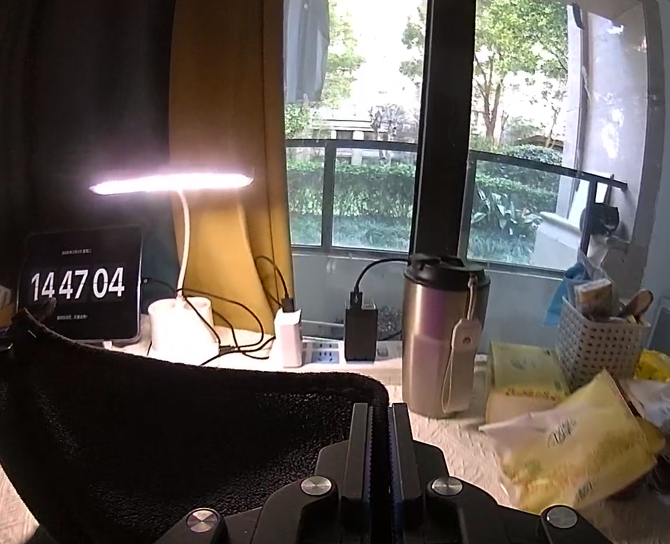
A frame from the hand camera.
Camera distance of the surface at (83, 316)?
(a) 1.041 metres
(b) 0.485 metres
(b)
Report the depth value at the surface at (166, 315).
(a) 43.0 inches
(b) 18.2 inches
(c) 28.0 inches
(b)
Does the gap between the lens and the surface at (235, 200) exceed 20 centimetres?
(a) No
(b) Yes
(b)
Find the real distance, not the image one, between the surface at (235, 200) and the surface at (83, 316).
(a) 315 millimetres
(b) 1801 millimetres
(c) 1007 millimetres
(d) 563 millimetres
(a)
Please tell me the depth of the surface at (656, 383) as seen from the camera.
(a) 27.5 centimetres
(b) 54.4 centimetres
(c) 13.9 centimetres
(a)
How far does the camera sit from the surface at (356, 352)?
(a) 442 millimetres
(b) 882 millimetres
(a)
